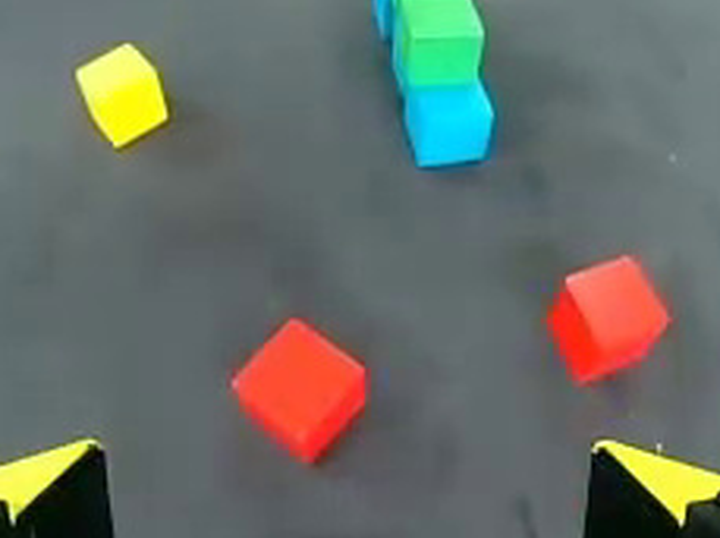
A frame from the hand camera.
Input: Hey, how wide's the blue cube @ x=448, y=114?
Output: Roughly 3.6 cm.
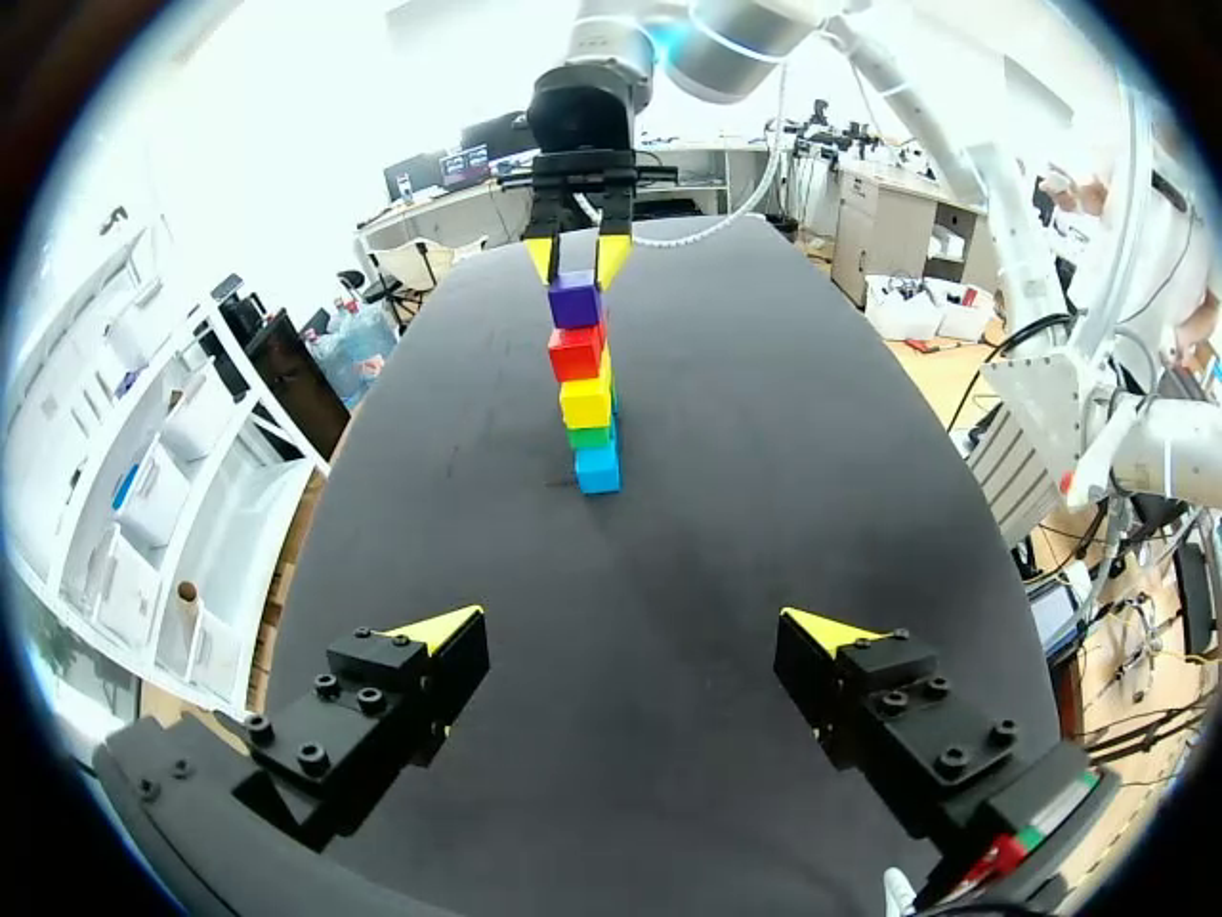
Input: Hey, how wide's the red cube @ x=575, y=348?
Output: Roughly 3.4 cm.
